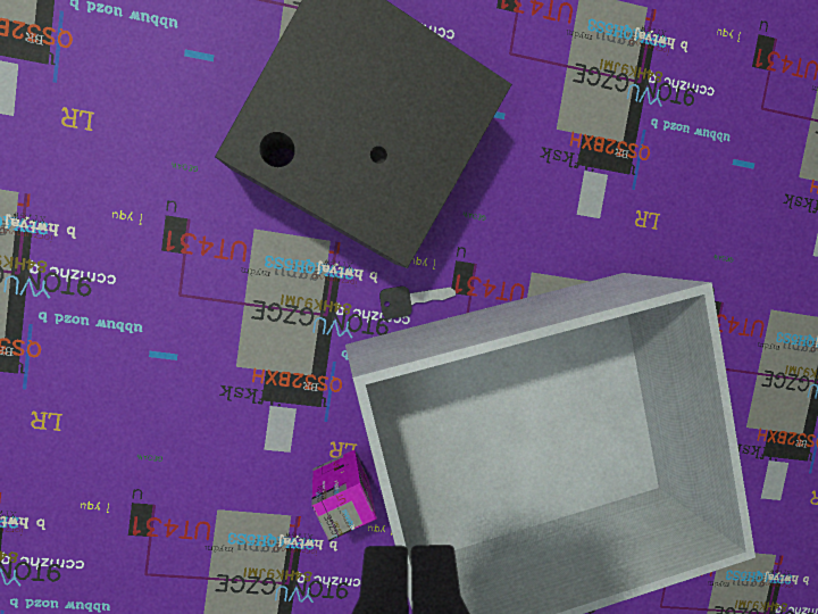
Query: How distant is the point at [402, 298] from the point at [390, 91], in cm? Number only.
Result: 13.3
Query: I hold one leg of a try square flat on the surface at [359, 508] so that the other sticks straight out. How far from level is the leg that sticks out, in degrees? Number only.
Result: 90
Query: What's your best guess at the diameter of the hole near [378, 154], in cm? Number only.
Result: 1.0
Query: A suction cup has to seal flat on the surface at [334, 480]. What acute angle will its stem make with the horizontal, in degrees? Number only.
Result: 0
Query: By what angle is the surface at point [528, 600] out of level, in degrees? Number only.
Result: 90
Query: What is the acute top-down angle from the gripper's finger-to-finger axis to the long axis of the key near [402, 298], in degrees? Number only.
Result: 7
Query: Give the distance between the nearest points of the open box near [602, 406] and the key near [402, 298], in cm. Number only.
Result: 0.9
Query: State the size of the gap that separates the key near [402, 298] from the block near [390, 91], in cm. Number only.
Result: 1.5
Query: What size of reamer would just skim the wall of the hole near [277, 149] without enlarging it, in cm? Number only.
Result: 1.9
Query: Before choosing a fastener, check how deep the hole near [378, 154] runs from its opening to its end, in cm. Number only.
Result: 1.3
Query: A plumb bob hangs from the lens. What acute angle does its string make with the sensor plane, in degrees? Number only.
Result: 79
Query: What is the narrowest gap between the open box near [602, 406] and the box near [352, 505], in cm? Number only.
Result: 0.7
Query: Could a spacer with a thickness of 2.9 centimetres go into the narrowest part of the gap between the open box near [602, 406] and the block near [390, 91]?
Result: Yes.
